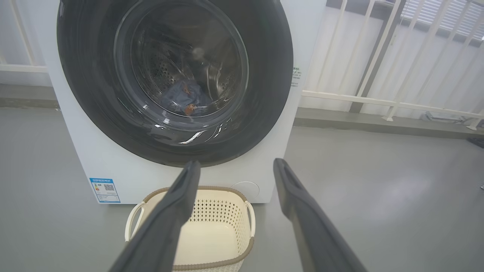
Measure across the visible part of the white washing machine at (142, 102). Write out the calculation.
Real span ≈ 57.1 cm
Opposite edges: (58, 102), (298, 102)
Apparent span = 298 - 58 = 240 px
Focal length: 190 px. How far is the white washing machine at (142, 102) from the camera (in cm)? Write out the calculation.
Depth = focal length · real span / apparent span = 190 · 57.1 / 240 = 45.2 cm
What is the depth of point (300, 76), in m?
0.443
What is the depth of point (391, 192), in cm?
81.5
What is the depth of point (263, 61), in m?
0.385
